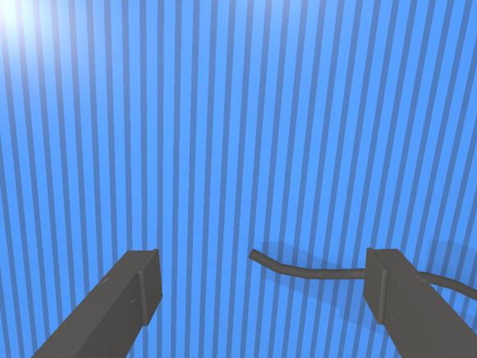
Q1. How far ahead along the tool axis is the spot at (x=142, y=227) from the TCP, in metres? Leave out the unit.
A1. 0.052

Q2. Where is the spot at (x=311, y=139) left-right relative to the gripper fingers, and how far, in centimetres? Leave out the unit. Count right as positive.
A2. 2.7

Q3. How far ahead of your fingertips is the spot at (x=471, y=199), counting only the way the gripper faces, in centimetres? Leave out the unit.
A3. 4.9

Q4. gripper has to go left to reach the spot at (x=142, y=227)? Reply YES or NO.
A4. YES

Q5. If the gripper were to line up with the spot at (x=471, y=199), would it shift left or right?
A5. right

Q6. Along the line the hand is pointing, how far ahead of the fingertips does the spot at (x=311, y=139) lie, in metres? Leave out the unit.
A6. 0.050

